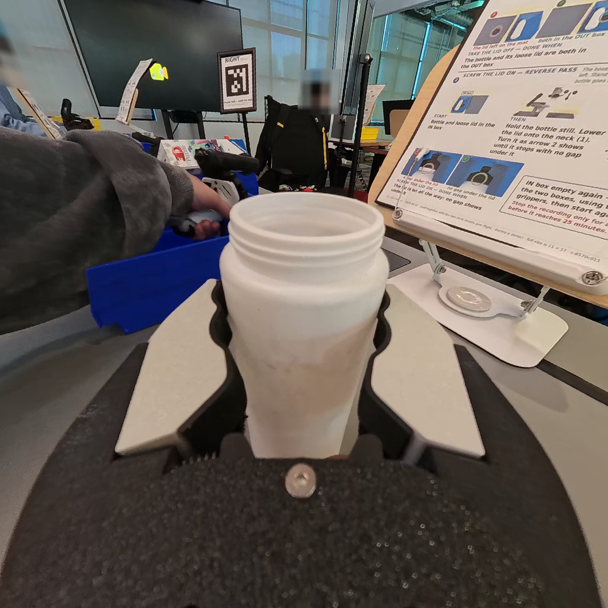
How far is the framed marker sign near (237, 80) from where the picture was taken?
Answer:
152.9 centimeters
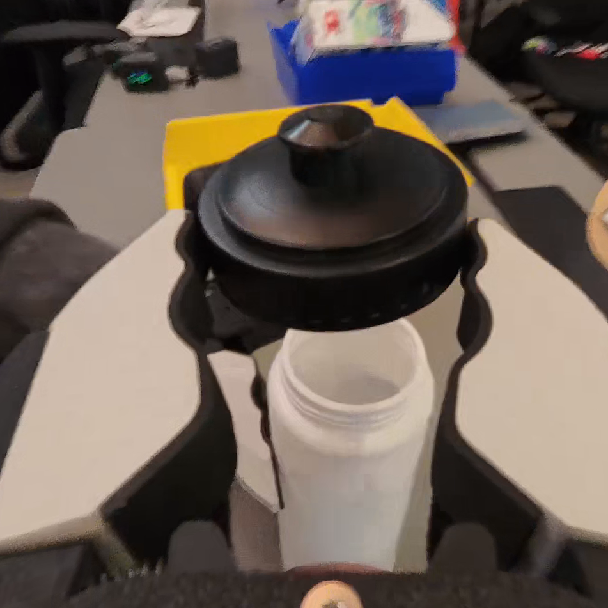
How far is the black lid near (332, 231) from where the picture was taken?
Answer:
10.7 centimeters
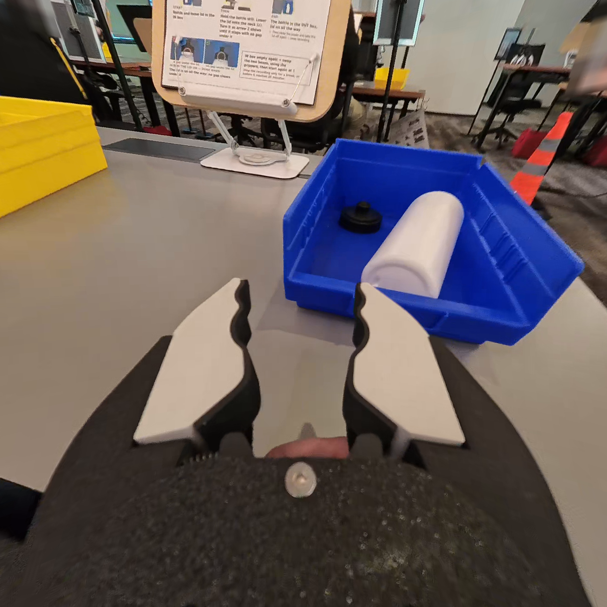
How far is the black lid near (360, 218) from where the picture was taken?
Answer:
38.1 centimeters
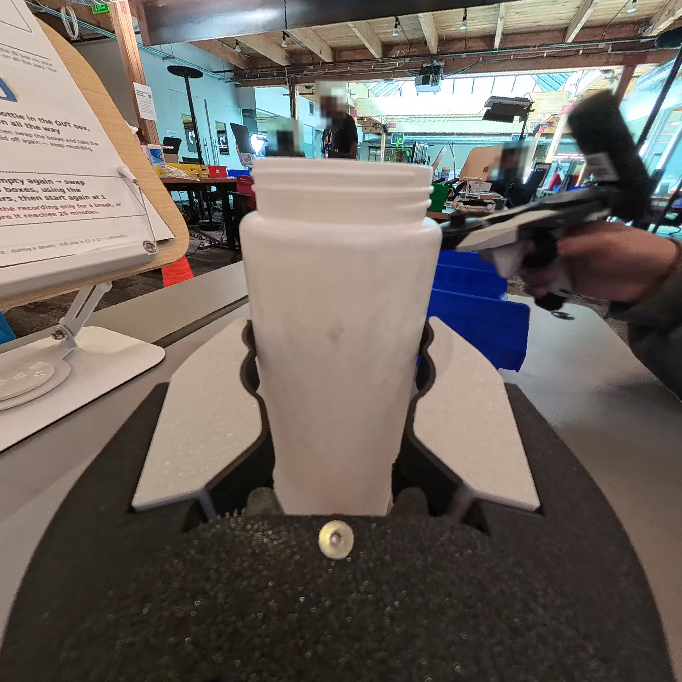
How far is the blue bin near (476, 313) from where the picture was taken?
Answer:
28.2 centimeters
